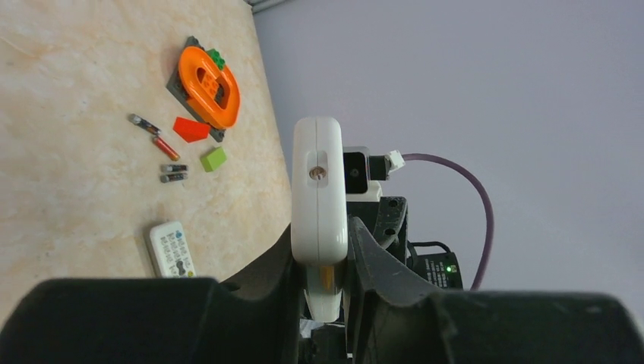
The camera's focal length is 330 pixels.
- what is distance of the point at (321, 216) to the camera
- approximately 9.7 centimeters
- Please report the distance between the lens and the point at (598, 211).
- approximately 70.4 centimeters
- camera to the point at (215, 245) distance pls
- approximately 50.9 centimeters
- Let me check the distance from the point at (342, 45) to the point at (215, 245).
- approximately 57.5 centimeters
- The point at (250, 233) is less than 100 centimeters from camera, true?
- yes
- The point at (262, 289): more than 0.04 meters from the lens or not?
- yes
